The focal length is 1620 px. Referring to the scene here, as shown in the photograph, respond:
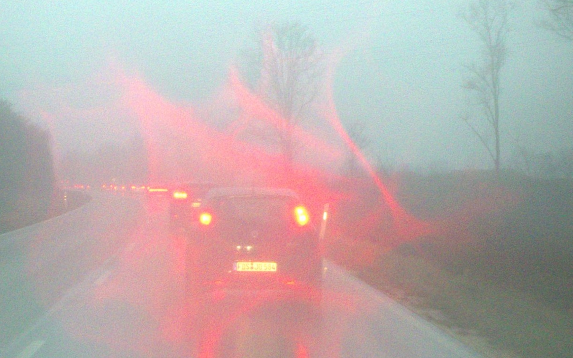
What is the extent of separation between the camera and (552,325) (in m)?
16.8

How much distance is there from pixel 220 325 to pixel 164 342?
2.22 feet

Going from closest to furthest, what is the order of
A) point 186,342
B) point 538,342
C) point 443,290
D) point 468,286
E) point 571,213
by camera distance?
point 538,342, point 186,342, point 443,290, point 468,286, point 571,213

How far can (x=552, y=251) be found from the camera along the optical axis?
117ft

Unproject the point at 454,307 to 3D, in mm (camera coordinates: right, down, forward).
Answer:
(2005, 1519, 19481)

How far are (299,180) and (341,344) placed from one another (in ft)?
6.35

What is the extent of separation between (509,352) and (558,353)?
29.5 inches

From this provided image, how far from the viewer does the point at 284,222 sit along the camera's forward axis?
18.6m

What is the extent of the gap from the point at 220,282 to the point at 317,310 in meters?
1.16

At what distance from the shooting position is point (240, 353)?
18569 millimetres

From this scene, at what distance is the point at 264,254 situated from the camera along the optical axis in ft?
61.1

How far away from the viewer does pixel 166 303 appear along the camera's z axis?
18.5m

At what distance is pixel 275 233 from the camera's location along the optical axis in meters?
18.7

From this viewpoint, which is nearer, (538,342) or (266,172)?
(538,342)

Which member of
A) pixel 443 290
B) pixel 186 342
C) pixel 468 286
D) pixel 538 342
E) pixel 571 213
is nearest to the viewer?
pixel 538 342

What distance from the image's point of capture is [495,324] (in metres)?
17.0

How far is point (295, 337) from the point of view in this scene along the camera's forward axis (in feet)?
60.8

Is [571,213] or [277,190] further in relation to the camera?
[571,213]

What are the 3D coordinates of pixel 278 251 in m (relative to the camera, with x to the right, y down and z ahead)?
(-0.09, 0.83, 18.62)

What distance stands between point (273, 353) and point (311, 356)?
438 mm

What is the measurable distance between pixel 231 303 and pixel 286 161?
1.74 m

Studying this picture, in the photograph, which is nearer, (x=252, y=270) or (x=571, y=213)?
(x=252, y=270)

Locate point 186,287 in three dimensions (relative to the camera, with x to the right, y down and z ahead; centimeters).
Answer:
(-114, 122, 1844)
